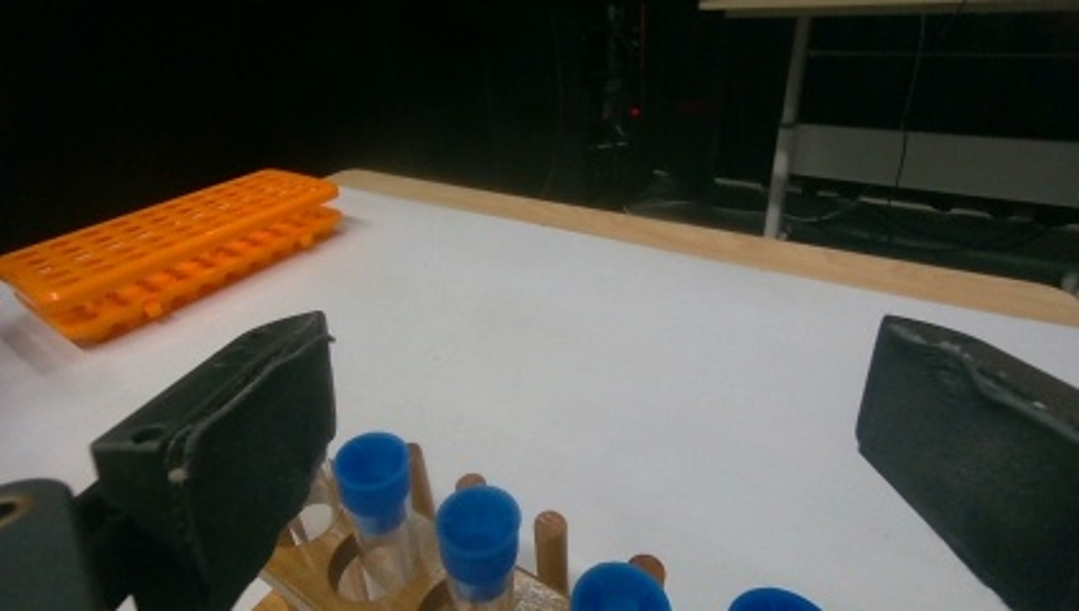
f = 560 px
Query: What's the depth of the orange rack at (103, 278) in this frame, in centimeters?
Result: 38.6
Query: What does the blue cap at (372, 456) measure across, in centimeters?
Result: 1.4
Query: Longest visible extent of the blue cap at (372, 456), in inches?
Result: 0.9
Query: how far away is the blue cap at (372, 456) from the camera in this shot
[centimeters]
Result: 12.5
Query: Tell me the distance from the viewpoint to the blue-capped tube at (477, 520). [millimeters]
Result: 108
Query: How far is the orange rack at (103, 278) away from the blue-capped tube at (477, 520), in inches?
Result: 16.1
